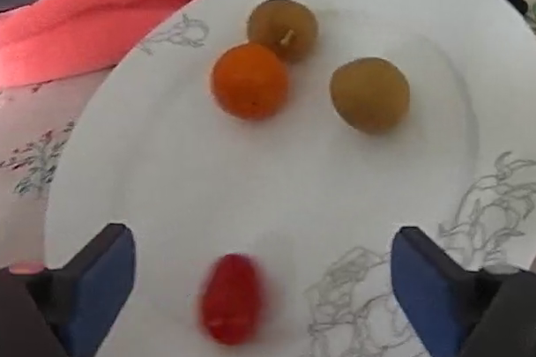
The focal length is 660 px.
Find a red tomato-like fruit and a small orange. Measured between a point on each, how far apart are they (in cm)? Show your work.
Red tomato-like fruit: at (232, 297), depth ~ 20.5 cm
Small orange: at (247, 78), depth ~ 25.0 cm
Difference across the image ~ 7.1 cm
Depth difference = 25.0 - 20.5 = 4.5 cm
Distance = sqrt(difference across the image**2 + depth difference**2) = sqrt(7.1**2 + 4.5**2) = 8.4 cm
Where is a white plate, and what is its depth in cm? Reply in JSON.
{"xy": [315, 197], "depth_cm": 23.2}
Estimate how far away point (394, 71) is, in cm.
23.3
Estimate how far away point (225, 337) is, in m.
0.20
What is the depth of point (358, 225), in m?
0.22
